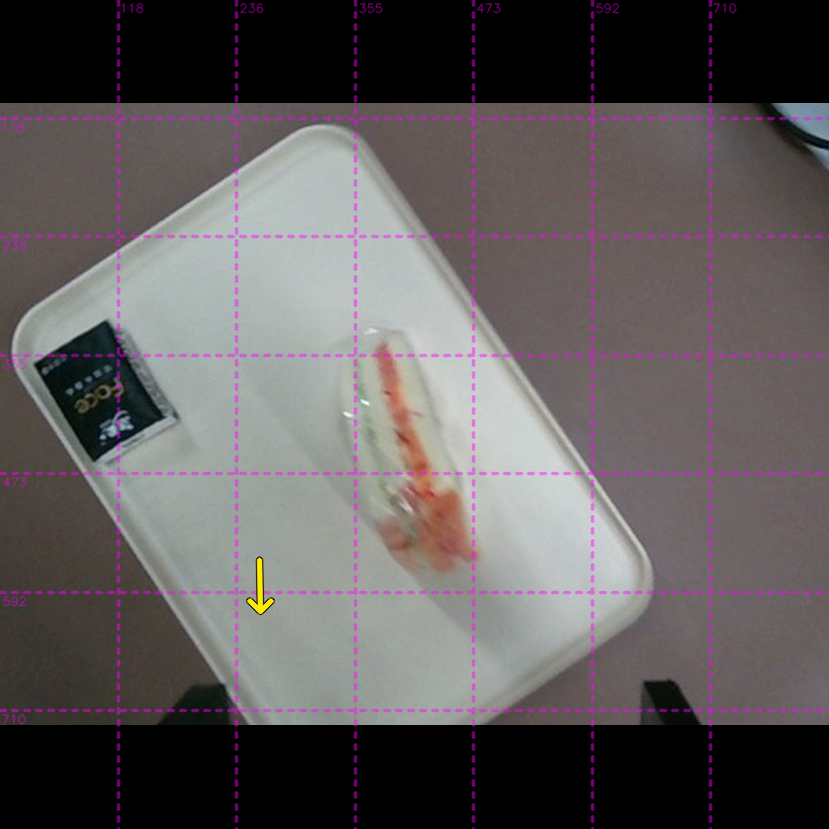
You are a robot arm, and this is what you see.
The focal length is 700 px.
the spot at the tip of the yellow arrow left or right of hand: left
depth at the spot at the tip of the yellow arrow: 447 millimetres
